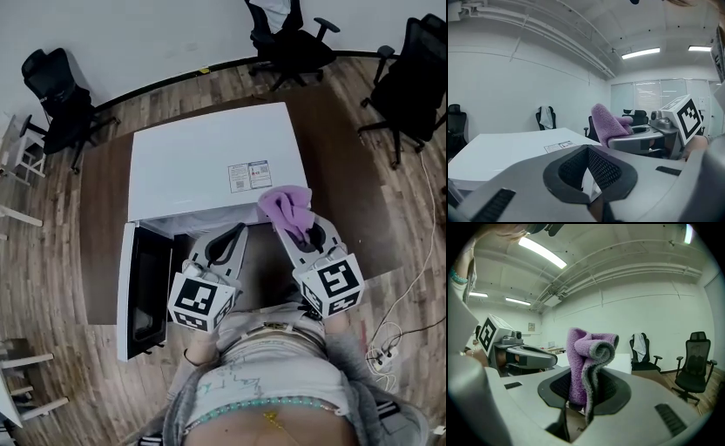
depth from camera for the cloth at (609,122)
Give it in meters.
~0.14 meters

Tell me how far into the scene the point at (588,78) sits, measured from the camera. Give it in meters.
~2.84 meters

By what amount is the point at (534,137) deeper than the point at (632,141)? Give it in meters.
~0.14 meters

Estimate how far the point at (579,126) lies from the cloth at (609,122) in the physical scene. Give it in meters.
~2.48 meters

